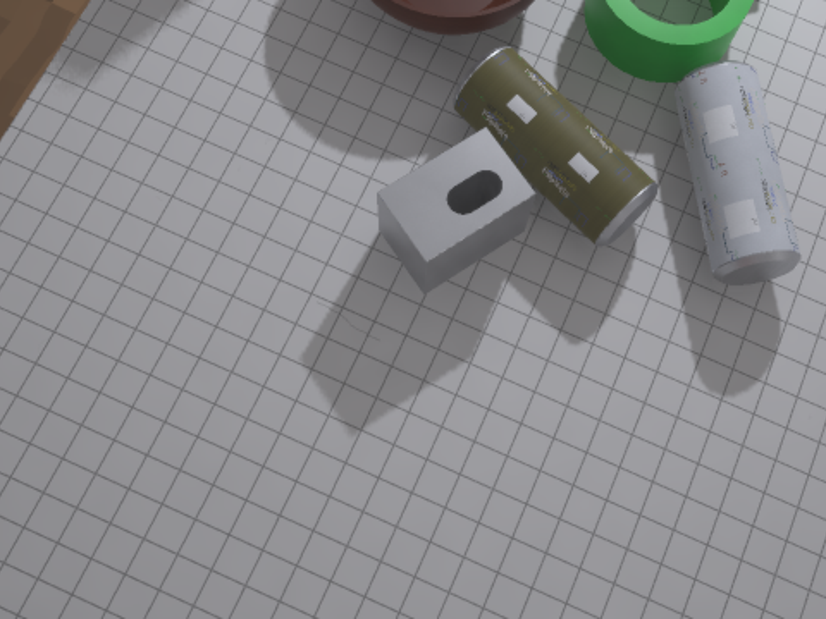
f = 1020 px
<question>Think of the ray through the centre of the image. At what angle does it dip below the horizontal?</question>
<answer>73 degrees</answer>
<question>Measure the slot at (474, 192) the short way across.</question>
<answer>1.9 cm</answer>
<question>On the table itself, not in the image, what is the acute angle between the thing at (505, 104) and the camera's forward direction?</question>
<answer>45 degrees</answer>
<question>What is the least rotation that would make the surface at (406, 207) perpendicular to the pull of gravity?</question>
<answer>0 degrees</answer>
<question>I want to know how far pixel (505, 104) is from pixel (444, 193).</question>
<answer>7.5 cm</answer>
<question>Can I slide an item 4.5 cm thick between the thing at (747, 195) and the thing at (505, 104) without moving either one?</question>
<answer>no</answer>
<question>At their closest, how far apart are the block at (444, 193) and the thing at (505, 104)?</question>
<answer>0.9 cm</answer>
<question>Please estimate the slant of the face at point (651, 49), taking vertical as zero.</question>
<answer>1 degree</answer>
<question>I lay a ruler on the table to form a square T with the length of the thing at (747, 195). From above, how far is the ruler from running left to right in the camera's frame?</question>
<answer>8 degrees</answer>
